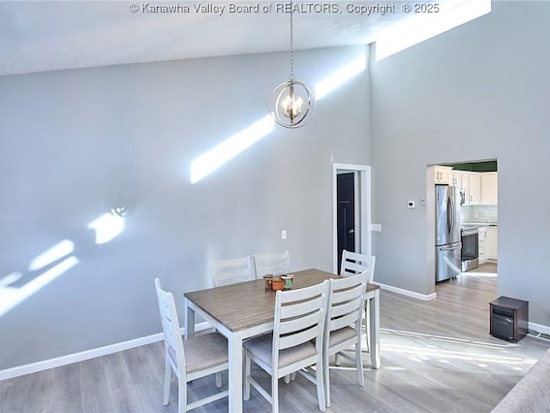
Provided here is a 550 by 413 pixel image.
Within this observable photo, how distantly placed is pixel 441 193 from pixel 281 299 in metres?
4.41

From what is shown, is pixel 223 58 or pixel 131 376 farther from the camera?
pixel 223 58

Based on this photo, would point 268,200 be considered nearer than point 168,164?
No

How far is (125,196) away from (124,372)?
5.48ft

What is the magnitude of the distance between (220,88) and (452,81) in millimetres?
3117

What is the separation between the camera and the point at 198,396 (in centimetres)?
254

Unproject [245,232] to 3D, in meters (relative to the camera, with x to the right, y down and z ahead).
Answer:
(-0.37, 0.33, 4.12)

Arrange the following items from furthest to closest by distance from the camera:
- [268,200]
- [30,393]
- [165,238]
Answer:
[268,200] > [165,238] > [30,393]

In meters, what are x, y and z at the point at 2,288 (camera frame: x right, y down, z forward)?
(-2.38, 0.71, 2.88)

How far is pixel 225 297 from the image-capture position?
8.47 feet

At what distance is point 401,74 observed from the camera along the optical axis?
494 centimetres

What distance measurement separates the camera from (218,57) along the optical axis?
12.8 feet

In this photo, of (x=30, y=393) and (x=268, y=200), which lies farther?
(x=268, y=200)

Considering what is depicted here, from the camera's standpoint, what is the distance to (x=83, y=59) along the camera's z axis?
2.92 metres

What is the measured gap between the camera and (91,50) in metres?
2.76

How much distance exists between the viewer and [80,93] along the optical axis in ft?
10.4

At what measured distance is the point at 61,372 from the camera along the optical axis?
297 cm

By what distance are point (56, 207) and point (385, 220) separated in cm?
447

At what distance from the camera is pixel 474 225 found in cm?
689

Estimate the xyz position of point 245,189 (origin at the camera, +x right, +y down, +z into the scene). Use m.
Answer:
(-0.37, -0.22, 4.11)

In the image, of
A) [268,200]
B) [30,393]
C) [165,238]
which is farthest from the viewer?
[268,200]

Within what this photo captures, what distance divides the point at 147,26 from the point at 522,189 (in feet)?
13.8

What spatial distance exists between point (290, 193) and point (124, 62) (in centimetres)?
247
